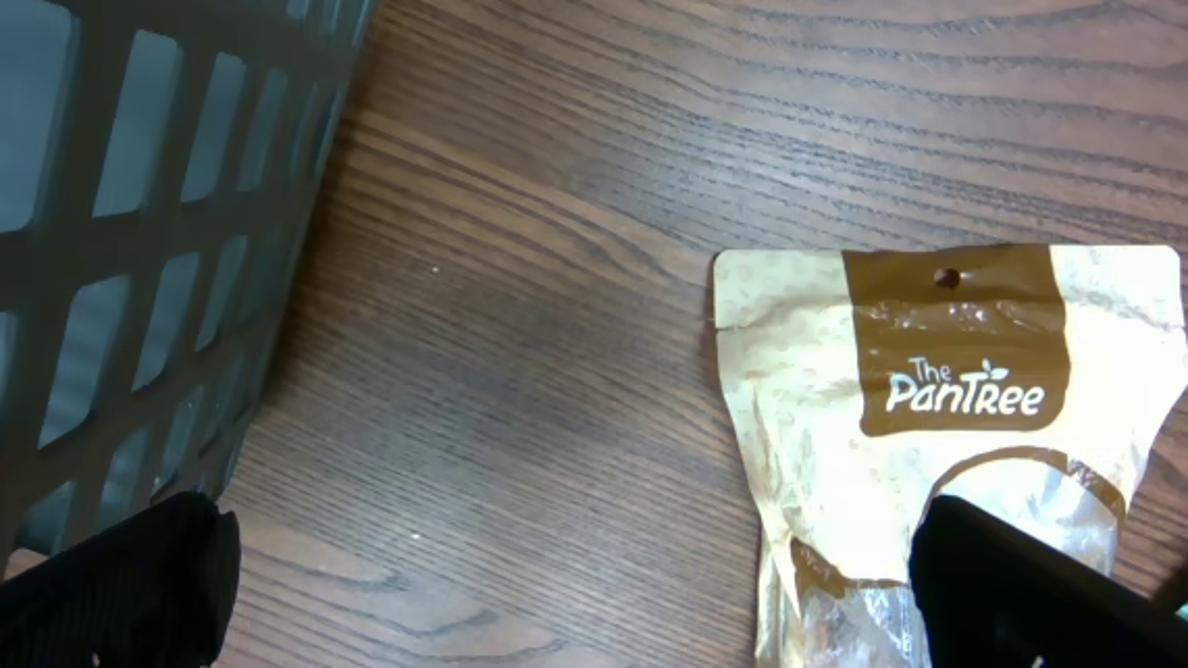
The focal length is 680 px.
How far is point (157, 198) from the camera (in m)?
0.12
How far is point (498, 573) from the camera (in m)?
0.26
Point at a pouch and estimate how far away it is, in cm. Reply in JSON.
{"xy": [956, 419], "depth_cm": 22.2}
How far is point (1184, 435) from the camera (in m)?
0.24
